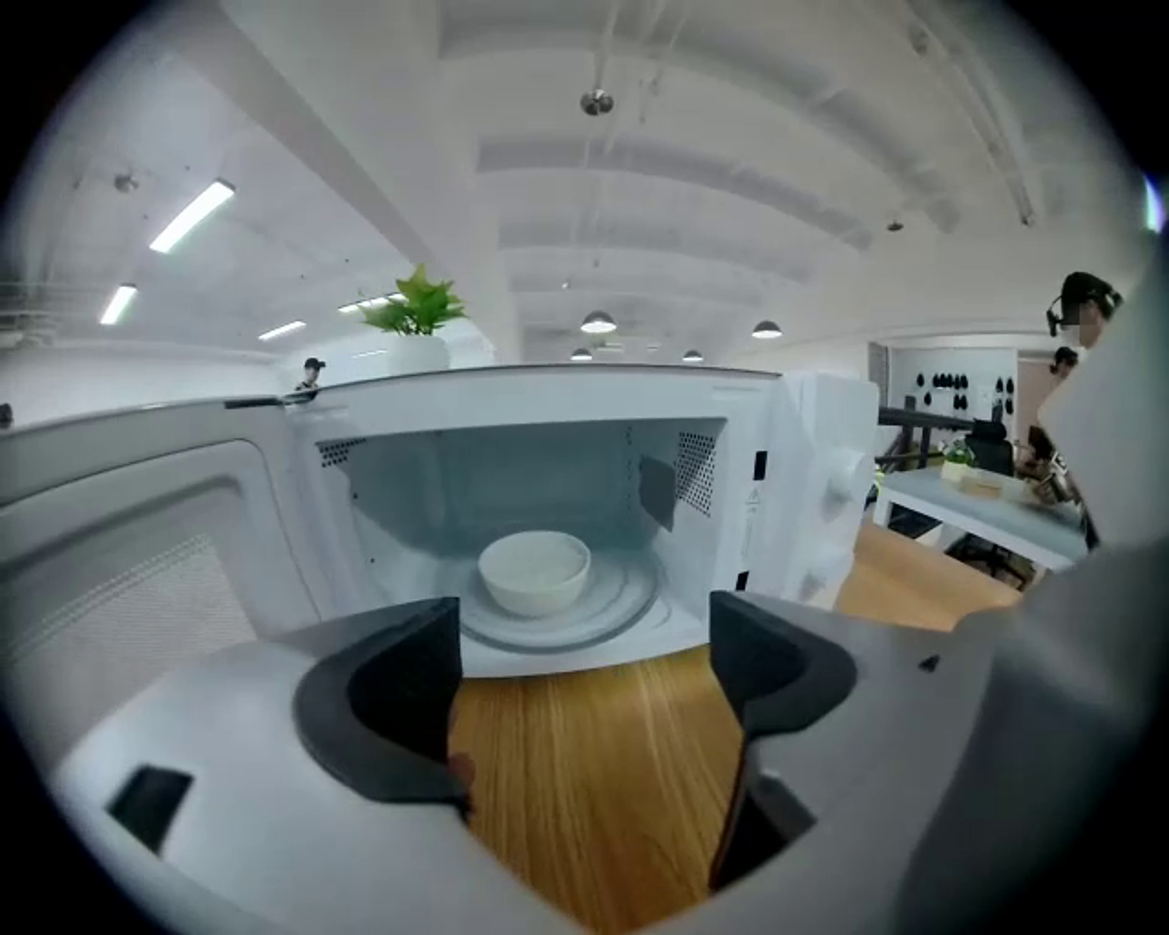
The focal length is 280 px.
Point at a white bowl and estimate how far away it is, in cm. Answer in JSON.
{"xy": [534, 570], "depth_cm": 23.3}
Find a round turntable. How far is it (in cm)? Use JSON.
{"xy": [631, 610], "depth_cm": 23.4}
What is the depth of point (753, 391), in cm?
17.8
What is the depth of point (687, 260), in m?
3.87
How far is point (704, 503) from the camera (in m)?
0.22
